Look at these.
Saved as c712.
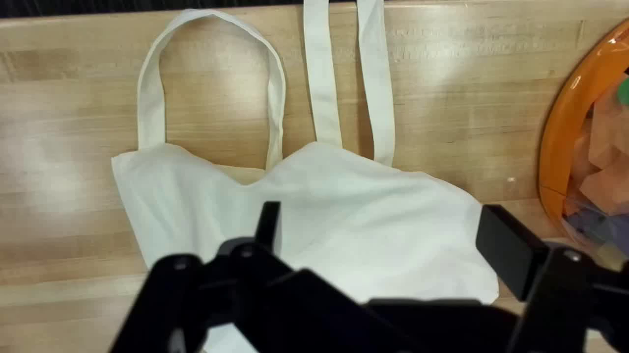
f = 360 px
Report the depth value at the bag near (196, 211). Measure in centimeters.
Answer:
27.8 cm
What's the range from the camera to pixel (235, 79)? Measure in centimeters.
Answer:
33.6 cm
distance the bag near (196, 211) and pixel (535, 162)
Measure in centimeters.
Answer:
35.1 cm
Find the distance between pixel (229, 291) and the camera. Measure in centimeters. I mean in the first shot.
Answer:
11.1 cm
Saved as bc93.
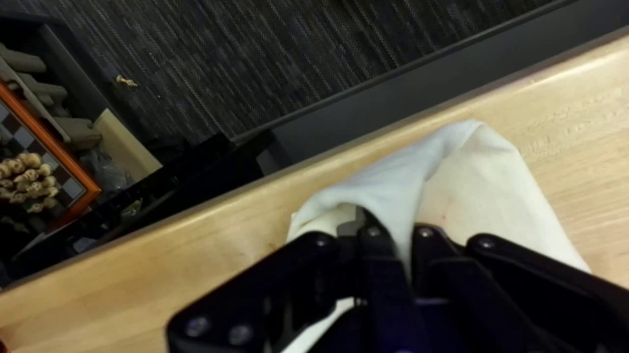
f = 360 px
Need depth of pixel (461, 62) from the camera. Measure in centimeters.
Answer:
110.7 cm
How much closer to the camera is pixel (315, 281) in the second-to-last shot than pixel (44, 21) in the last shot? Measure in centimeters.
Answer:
105.9 cm
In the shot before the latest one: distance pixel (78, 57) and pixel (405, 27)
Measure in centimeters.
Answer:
29.5 cm
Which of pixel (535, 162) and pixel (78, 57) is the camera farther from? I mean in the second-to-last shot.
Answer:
pixel (535, 162)
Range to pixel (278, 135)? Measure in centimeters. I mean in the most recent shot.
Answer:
125.4 cm
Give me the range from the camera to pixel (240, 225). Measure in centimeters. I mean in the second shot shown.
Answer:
28.0 cm
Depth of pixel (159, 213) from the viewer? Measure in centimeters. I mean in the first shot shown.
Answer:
31.7 cm
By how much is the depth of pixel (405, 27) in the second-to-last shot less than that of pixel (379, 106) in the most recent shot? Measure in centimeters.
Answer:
84.3 cm
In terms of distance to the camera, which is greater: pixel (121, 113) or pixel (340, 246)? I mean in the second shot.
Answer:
pixel (121, 113)
